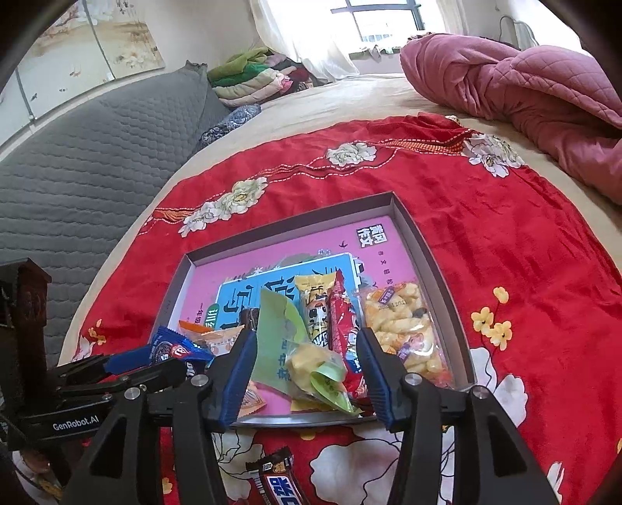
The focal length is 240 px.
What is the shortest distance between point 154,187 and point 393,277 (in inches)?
37.51

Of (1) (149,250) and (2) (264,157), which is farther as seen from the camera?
(2) (264,157)

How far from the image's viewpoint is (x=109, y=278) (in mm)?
408

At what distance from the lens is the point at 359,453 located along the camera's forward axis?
0.127m

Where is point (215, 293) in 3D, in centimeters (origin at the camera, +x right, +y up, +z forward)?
(-11.8, -2.7, 28.6)

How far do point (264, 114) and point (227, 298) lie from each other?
3.911 feet

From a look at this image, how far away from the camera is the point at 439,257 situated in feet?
0.694

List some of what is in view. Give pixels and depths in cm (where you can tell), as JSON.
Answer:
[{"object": "crumpled pink quilt", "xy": [524, 78]}, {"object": "beige bed", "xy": [350, 97], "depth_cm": 78.0}, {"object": "grey quilted headboard", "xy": [97, 155]}, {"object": "blown-out window", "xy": [383, 23]}, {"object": "red floral cloth", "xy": [485, 232], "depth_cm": 20.4}]

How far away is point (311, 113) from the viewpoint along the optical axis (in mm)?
740

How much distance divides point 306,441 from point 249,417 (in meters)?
0.051

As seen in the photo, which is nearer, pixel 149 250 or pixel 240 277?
pixel 240 277

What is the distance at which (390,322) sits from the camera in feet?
0.514

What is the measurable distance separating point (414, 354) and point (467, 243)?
141 mm

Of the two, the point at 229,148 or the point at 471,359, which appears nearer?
the point at 471,359

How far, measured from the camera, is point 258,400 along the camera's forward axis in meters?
0.171

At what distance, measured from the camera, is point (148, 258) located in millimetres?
408

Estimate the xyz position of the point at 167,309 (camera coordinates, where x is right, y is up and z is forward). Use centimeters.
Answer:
(-18.0, -4.7, 26.5)

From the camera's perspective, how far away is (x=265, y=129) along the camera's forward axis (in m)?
0.766
